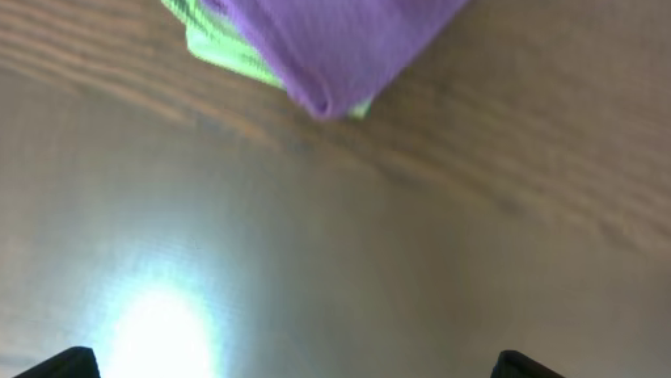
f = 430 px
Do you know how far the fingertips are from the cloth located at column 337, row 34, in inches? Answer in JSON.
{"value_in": 7.5}

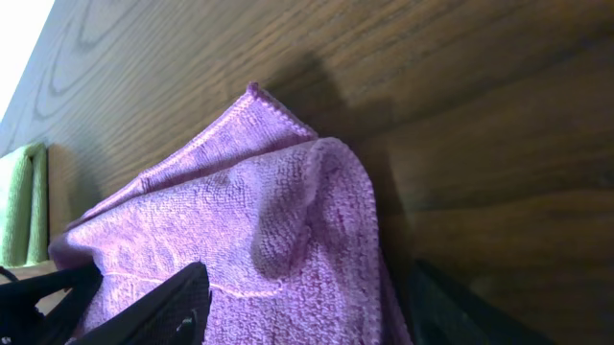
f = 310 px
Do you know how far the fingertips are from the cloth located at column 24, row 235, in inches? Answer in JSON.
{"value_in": 16.8}

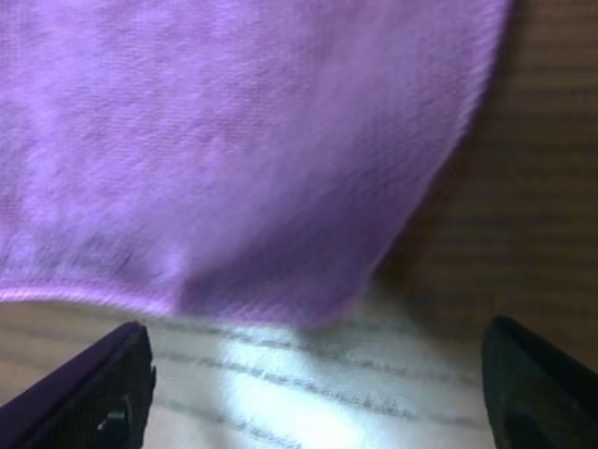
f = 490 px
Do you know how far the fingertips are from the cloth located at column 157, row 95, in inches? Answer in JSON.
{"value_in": 3.0}

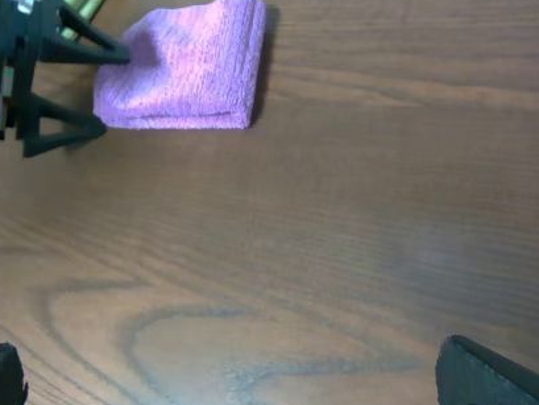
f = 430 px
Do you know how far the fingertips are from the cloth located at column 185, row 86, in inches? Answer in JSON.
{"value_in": 11.8}

